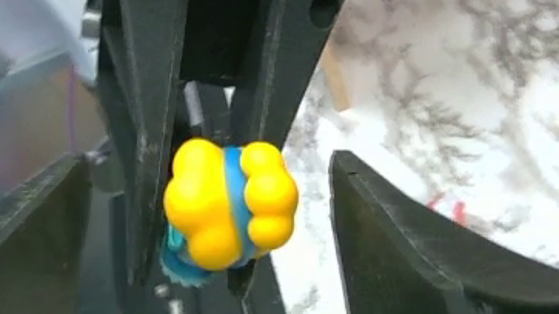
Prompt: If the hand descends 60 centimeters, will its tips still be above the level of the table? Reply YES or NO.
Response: NO

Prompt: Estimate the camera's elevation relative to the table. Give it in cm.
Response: The camera is at 52.0 centimeters.

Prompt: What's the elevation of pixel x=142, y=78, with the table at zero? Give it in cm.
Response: Its height is 42.1 centimeters.

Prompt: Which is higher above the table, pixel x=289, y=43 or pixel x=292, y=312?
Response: It's pixel x=289, y=43.

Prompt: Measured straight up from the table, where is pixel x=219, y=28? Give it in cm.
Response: Its height is 39.5 centimeters.

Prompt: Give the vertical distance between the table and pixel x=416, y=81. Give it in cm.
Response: Its height is 0.0 centimeters.

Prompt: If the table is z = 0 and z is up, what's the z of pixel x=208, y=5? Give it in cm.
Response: Its height is 40.5 centimeters.

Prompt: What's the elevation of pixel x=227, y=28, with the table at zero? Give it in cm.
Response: Its height is 39.4 centimeters.

